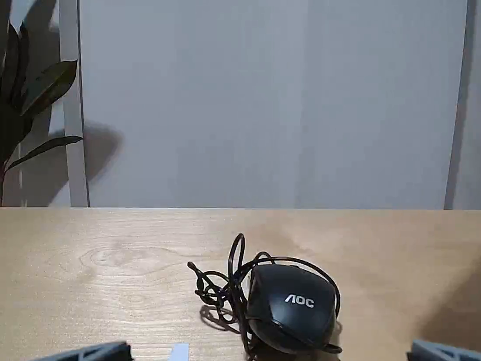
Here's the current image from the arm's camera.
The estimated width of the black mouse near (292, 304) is 2.1 inches.
